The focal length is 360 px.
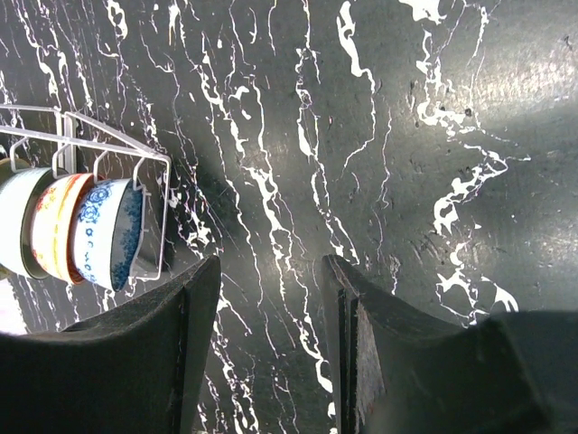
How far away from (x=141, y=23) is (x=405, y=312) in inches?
15.84

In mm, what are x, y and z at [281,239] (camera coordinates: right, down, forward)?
(-8, 18, 335)

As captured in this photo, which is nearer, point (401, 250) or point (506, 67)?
point (506, 67)

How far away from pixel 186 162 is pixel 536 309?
333 mm

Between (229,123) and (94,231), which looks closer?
(94,231)

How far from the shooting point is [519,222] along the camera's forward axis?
0.23m

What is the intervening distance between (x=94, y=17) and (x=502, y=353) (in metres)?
0.50

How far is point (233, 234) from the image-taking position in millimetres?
366

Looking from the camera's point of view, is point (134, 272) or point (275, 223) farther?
point (134, 272)

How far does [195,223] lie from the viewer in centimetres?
39.2

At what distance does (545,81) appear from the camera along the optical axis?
0.678ft

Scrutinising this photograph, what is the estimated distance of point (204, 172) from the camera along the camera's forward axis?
1.203 feet

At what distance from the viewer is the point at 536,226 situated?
8.91 inches

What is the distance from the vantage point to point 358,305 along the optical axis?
8.8 centimetres

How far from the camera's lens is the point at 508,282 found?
0.796 ft

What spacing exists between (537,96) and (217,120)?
0.26 m

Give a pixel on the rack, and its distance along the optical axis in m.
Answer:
[108, 154], 0.444 m

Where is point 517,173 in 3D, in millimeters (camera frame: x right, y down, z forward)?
(145, -30, 225)
